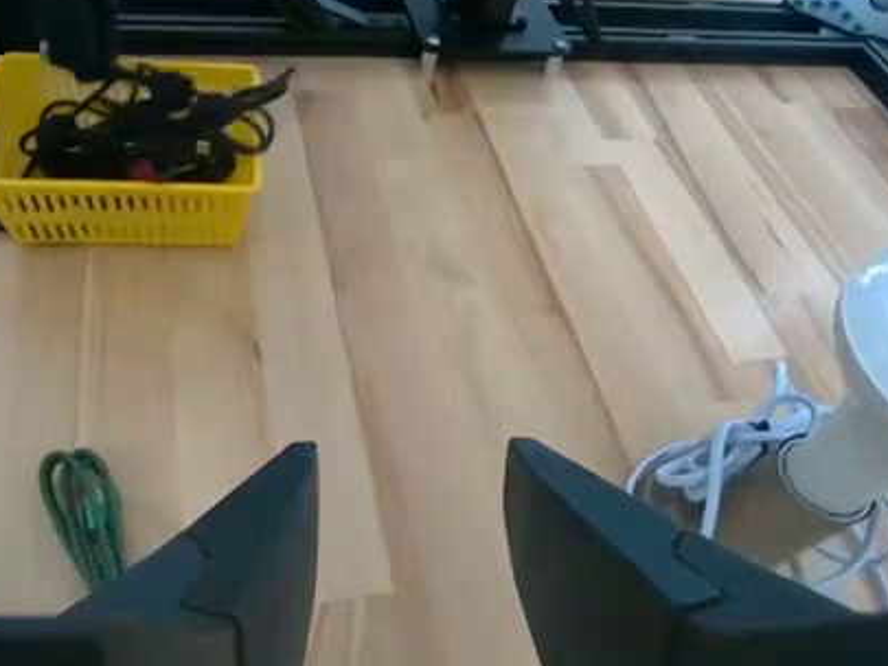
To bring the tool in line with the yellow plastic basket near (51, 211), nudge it left.
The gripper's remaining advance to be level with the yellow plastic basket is 28.6 cm.
